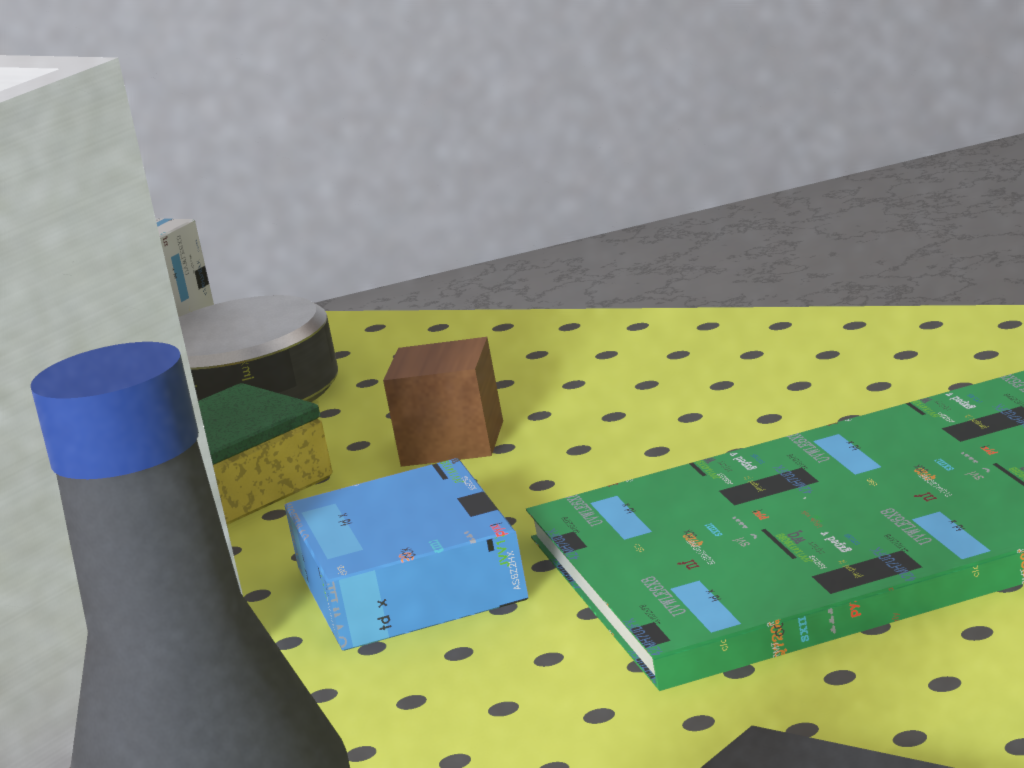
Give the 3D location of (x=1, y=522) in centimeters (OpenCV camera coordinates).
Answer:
(-16.5, 4.5, 84.2)

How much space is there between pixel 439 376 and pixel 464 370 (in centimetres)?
1.1

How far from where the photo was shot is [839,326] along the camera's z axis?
1147mm

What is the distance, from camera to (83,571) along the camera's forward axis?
51.8cm

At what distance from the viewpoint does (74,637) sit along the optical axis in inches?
34.22

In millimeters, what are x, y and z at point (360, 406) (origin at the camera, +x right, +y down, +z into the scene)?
(-67, 10, 1158)

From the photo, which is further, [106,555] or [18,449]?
[18,449]

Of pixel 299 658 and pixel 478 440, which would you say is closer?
pixel 299 658

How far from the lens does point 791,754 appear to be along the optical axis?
74.1 centimetres

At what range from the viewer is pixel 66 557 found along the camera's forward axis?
863mm

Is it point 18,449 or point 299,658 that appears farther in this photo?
point 299,658

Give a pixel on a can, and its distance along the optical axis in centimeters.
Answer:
(261, 346), 115.2 centimeters

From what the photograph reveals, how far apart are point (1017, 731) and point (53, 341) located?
331 millimetres

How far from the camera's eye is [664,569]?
2.981ft

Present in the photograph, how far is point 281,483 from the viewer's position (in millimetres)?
1065

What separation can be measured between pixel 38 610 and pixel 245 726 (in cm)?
35.2

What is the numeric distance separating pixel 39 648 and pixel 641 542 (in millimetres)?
218

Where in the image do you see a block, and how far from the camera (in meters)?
(443, 401), 1.067 meters

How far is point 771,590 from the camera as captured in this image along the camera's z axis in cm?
87.8
